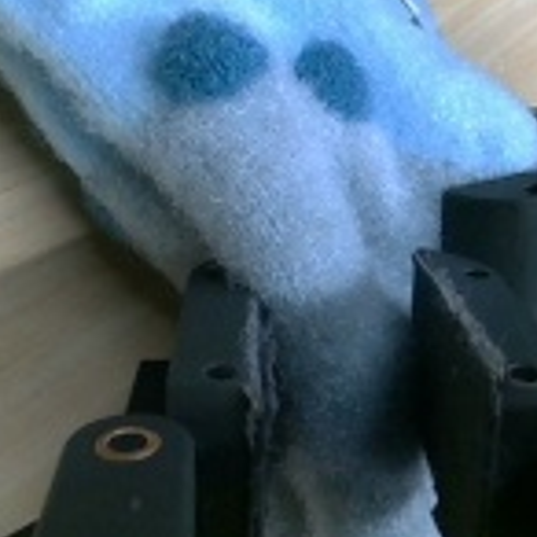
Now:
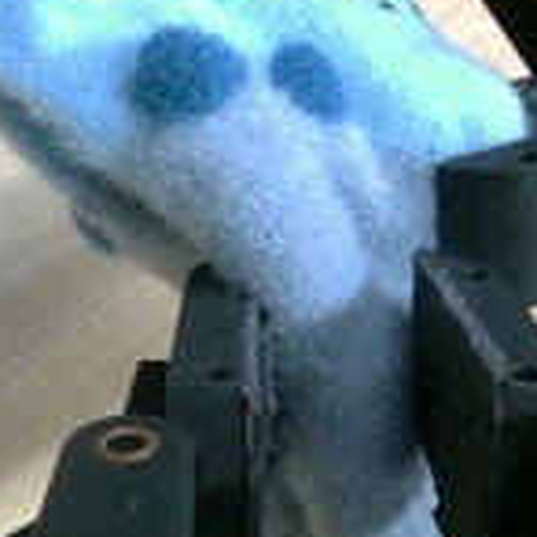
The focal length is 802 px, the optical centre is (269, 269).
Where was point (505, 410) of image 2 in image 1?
on the gripper
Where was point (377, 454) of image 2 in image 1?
moved
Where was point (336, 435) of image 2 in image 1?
moved
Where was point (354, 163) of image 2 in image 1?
moved
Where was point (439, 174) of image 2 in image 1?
moved
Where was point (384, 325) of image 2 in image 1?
moved
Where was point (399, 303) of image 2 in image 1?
moved
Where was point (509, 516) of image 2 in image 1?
on the gripper
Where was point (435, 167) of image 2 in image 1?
moved
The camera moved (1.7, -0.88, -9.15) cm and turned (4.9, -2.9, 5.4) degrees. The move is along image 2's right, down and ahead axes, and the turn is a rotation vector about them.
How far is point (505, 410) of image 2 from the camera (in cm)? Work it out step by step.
In image 1: it moves with the camera, so can't triangulate
Depth by eye ≈ 7.1 cm
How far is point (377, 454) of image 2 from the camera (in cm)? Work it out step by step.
In image 1: it moved, so can't triangulate
Depth by eye ≈ 9.6 cm
